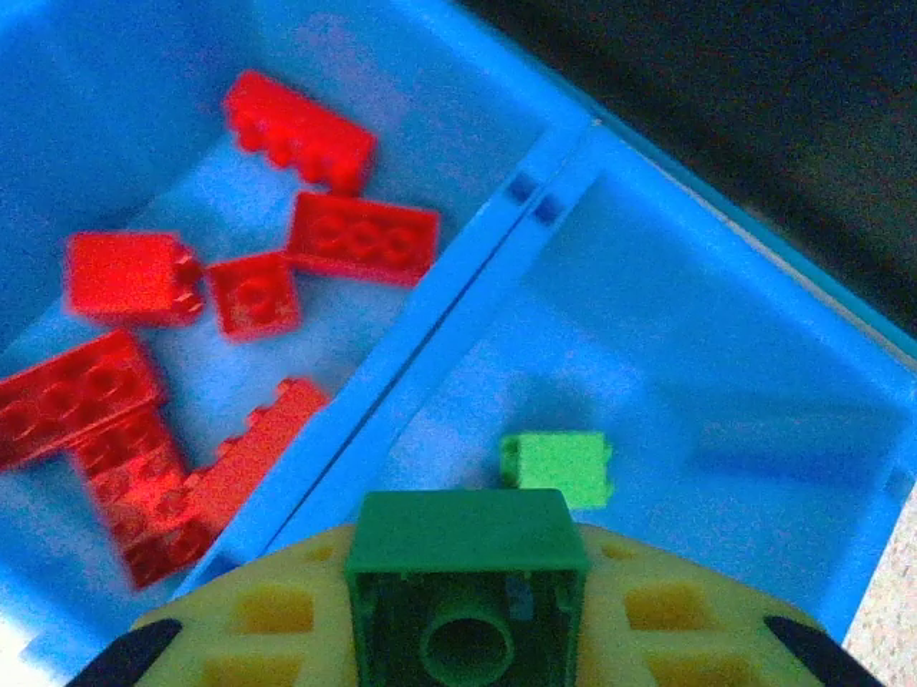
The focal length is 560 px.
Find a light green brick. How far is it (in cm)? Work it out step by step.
Location: (555, 467)
Edge pixels: (500, 470), (609, 470)
Size in pixels = 609 − 500 = 109 px
Real size ≈ 4.8 cm
Distance = focal length × real size ÷ size in pixels = 560 × 4.8 ÷ 109 = 24.7 cm
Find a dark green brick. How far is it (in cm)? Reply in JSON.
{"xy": [466, 594], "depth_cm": 7.3}
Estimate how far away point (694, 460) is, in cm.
27.2
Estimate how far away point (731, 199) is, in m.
0.323
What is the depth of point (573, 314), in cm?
26.5
